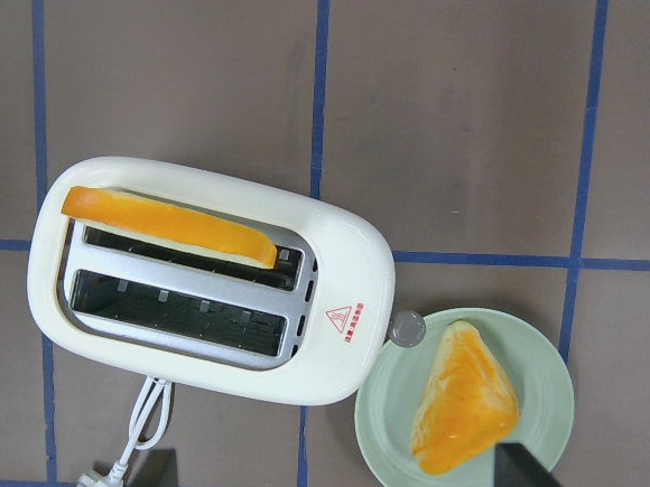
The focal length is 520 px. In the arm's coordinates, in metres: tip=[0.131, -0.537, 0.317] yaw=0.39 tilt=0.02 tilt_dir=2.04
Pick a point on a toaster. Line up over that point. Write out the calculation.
Toaster: pixel (289, 333)
Where the gripper would land: (314, 340)
Offset right in the image ≈ -0.016 m
Offset up in the image ≈ 0.004 m
Image right, in the arm's axes = (cos(yaw), sin(yaw)) = (cos(0.39), sin(0.39)) = (0.925, 0.380)
Image up, in the arm's axes = (-sin(yaw), cos(yaw)) = (-0.380, 0.925)
Move = offset right × image right + offset up × image up = -0.016 × (0.925, 0.380) + 0.004 × (-0.380, 0.925) = (-0.016, -0.002) m
New position = tip + move = (0.131, -0.537) + (-0.016, -0.002) = (0.115, -0.539) m
Distance to move = √((-0.016)² + (-0.002)²) = 0.016 m
Lined up before moving (within 0.02 m)? 0.016 < 0.02, so yes
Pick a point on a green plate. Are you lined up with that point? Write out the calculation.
Green plate: pixel (387, 400)
Where the gripper would land: (314, 340)
Offset right in the image ≈ 0.072 m
Offset up in the image ≈ -0.098 m
Image right, in the arm's axes = (cos(yaw), sin(yaw)) = (cos(0.39), sin(0.39)) = (0.925, 0.380)
Image up, in the arm's axes = (-sin(yaw), cos(yaw)) = (-0.380, 0.925)
Move = offset right × image right + offset up × image up = 0.072 × (0.925, 0.380) + (-0.098) × (-0.380, 0.925) = (0.104, -0.063) m
New position = tip + move = (0.131, -0.537) + (0.104, -0.063) = (0.235, -0.600) m
Distance to move = √(0.104² + (-0.063)²) = 0.122 m
Lined up (within 0.02 m)? 0.122 ≥ 0.02, so no
